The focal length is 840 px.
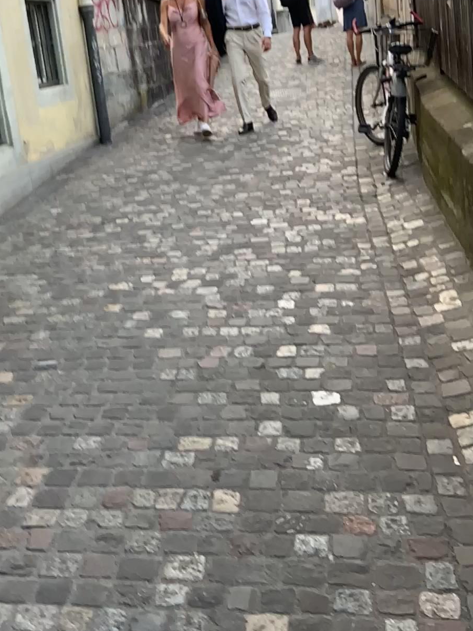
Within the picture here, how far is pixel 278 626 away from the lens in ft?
6.79

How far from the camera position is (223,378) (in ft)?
10.7

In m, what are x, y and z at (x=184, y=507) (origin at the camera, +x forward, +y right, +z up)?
(2.52, -0.16, -0.56)

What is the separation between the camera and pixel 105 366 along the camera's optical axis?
3435 millimetres

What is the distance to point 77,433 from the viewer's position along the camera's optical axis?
2953mm

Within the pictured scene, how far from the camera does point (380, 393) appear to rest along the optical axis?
10.0 feet

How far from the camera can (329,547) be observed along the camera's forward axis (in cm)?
232

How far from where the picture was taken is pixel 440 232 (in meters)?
4.58

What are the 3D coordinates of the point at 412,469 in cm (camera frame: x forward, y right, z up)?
(261, 52, -46)

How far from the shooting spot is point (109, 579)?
226cm

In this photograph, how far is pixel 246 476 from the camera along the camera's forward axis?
265cm

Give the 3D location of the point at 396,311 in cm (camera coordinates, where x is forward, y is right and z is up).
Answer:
(369, 69, 2)
